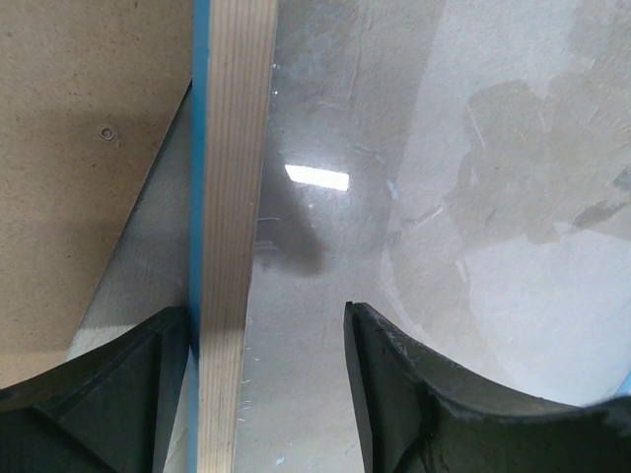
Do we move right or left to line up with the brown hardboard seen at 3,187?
From what I can see, left.

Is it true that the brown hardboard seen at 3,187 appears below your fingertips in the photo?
No.

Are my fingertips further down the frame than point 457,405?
No.

